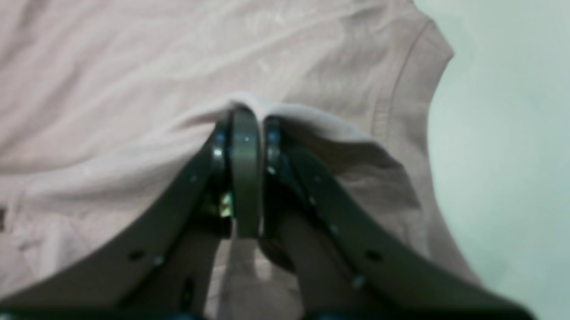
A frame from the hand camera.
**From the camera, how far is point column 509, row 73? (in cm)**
18.8 centimeters, roughly.

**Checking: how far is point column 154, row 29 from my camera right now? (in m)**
Roughly 0.206 meters from the viewpoint.

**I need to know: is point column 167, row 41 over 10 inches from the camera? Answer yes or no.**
No.

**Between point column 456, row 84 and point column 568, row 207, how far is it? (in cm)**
About 9.3 centimeters apart.

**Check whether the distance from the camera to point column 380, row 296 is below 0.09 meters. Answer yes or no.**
Yes.

